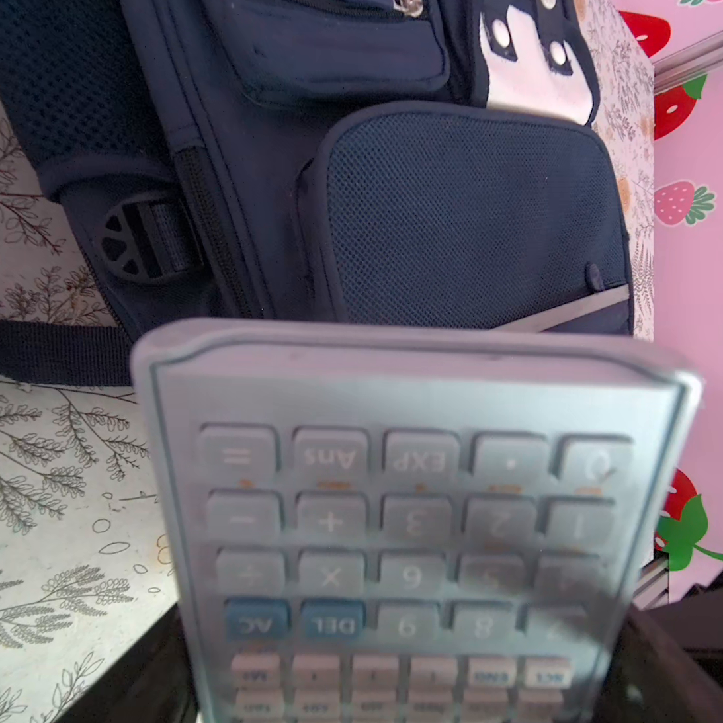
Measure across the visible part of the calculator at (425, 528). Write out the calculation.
Physical span ≈ 7.1 cm
Opposite edges: (166, 528), (655, 528)
Span in the image = 655 - 166 = 489 px
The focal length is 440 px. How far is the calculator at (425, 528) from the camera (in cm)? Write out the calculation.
Depth = focal length * physical span / span in the image = 440 * 7.1 / 489 = 6.4 cm
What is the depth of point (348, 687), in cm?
7.4
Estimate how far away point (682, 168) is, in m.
0.710
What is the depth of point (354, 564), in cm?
6.5
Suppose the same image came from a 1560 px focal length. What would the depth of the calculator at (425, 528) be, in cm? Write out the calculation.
Depth = focal length * physical span / span in the image = 1560 * 7.1 / 489 = 22.7 cm
